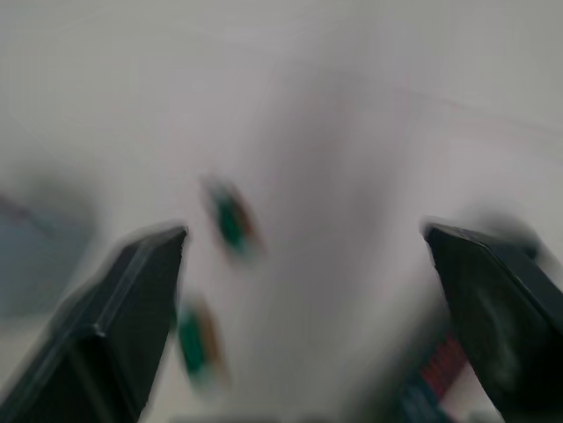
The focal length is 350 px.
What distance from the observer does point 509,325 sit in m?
0.065

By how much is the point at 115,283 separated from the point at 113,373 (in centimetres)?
1.6

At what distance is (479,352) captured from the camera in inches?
2.96

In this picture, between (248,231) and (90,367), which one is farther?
(248,231)

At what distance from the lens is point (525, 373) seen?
0.204 feet

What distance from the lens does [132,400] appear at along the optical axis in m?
0.066

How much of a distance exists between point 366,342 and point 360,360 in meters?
0.011

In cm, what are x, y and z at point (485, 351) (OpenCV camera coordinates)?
(4.4, 3.1, 7.3)

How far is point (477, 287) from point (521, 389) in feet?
0.066

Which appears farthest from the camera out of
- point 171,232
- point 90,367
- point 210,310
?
point 210,310

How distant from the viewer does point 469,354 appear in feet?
0.260

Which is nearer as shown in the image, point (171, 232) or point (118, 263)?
point (118, 263)

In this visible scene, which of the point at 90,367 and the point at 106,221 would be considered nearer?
the point at 90,367

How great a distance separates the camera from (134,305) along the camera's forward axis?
0.066 m

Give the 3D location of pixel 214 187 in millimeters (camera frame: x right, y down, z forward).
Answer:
(-48, -15, 253)

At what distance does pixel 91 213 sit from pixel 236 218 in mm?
117

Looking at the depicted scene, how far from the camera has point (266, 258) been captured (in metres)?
0.230

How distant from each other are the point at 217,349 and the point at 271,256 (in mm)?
68

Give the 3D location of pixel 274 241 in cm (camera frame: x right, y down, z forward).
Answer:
(-0.4, 2.3, 23.2)

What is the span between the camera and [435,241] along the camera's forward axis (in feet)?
0.317

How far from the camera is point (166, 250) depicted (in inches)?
3.26

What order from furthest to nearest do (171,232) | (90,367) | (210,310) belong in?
1. (210,310)
2. (171,232)
3. (90,367)

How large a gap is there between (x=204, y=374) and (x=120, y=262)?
0.173 m
